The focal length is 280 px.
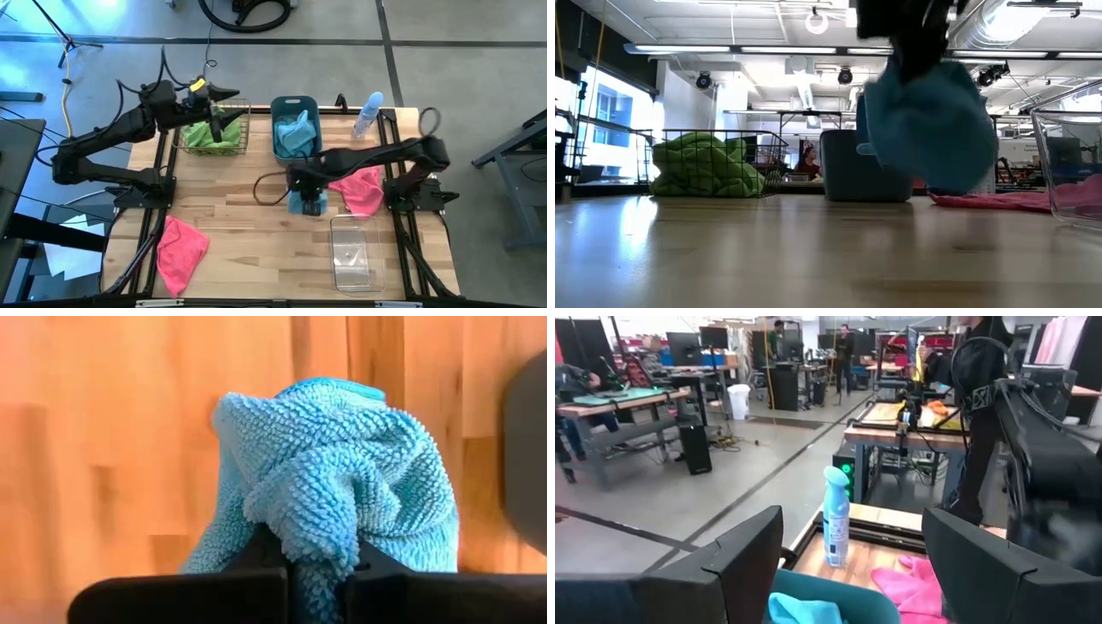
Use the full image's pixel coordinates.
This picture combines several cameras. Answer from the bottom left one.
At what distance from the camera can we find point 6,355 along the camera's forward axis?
0.239 m

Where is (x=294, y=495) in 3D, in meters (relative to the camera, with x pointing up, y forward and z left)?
(-0.007, 0.074, -0.004)

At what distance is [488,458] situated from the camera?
21.6 cm

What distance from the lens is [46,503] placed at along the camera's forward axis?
0.814ft

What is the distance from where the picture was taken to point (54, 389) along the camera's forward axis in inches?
9.38

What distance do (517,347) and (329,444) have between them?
0.222 metres

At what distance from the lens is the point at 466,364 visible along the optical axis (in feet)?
0.693

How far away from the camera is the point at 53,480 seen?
0.246 metres

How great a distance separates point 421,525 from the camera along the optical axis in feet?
0.302

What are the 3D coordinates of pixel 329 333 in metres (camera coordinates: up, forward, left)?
(0.108, 0.217, -0.039)

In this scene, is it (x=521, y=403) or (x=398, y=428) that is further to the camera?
(x=521, y=403)

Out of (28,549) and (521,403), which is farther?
(28,549)

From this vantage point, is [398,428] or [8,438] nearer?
[398,428]

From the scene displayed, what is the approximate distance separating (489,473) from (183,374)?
0.850 feet

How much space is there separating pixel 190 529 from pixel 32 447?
16.0 cm

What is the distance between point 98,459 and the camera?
0.791 feet

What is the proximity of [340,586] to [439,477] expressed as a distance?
0.174 ft
